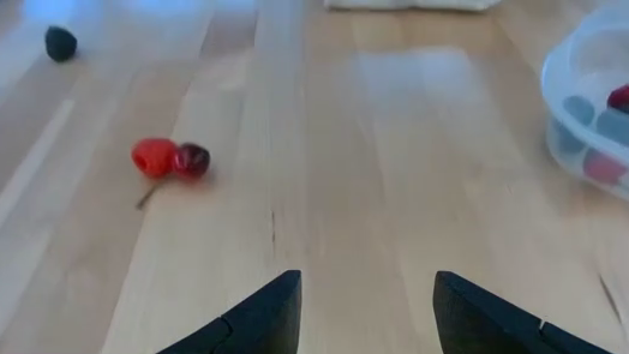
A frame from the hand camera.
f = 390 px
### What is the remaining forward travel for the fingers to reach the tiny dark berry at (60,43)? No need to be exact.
roughly 26 centimeters

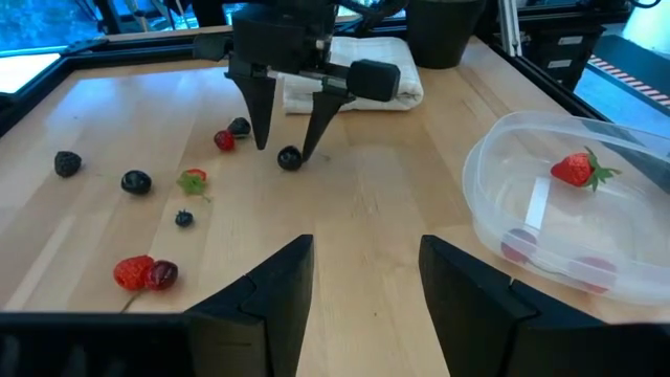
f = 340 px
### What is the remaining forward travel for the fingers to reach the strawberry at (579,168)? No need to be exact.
roughly 19 centimeters

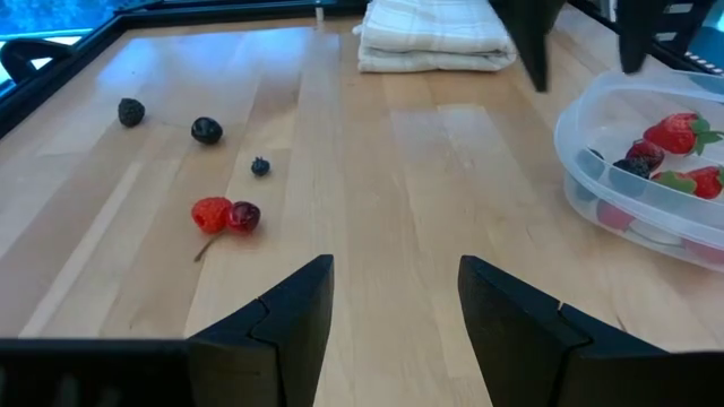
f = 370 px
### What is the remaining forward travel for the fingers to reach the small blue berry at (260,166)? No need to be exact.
roughly 19 centimeters

